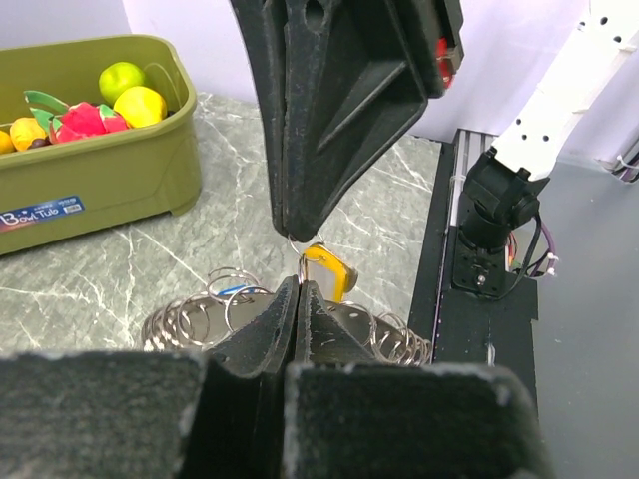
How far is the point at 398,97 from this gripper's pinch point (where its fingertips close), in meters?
0.088

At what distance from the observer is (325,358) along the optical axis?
7.8 centimetres

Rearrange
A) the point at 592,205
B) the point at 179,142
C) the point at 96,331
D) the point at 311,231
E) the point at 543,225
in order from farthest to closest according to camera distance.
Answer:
the point at 592,205 > the point at 543,225 > the point at 179,142 > the point at 96,331 > the point at 311,231

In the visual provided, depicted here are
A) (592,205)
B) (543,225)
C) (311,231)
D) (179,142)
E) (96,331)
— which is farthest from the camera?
(592,205)

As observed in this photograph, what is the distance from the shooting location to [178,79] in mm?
556

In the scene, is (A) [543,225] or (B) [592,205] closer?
(A) [543,225]

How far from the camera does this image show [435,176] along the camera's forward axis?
677mm

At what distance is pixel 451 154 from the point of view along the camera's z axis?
28.57 inches

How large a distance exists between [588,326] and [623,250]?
17.2 centimetres

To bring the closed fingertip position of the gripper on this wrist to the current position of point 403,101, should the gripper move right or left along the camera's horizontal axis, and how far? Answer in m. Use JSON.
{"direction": "right", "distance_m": 0.042}

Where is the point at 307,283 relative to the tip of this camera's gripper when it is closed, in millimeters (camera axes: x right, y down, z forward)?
(2, -3, -11)

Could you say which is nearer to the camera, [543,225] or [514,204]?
[514,204]

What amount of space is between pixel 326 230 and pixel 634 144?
1.840 ft

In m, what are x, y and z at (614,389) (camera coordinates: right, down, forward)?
(0.336, 0.168, 0.438)

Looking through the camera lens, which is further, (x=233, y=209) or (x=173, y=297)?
(x=233, y=209)

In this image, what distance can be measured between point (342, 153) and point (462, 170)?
1.946 feet

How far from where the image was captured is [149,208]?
1.785ft

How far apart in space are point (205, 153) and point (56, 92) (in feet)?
0.788

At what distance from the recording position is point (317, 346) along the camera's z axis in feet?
0.278

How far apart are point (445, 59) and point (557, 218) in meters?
0.572

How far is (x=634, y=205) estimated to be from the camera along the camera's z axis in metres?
0.647

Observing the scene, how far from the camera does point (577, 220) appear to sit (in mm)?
617

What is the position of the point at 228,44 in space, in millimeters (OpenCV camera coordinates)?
(-181, -397, 780)

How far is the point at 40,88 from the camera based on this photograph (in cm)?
59.5

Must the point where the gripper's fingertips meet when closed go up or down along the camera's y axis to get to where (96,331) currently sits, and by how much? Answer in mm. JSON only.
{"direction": "down", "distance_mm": 89}

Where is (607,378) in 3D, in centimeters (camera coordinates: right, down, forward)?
(33.4, 15.8, 44.7)

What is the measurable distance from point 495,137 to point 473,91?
10.7 cm
